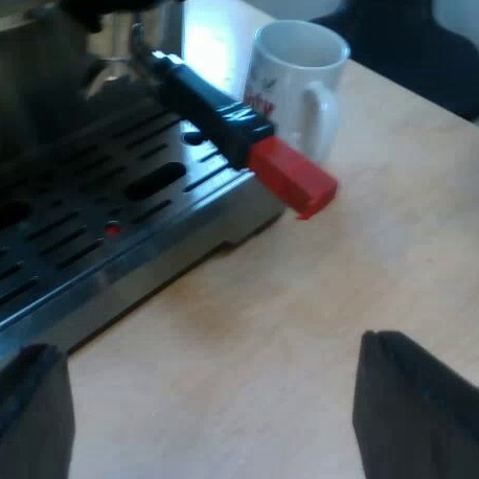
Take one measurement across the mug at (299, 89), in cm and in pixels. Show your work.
Real size ≈ 8.1 cm
Opposite edges: (247, 78), (336, 97)
Apparent size = √((336 − 247)² + (97 − 78)²) = 91 px
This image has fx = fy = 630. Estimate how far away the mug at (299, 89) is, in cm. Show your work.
Distance from the camera = focal length × real size / apparent size = 630 × 8.1 / 91 = 56.1 cm
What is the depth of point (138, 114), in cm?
50.3
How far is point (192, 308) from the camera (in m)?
0.45
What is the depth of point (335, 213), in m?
0.54
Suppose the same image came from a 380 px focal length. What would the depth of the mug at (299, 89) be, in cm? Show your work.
Distance from the camera = focal length × real size / apparent size = 380 × 8.1 / 91 = 33.8 cm
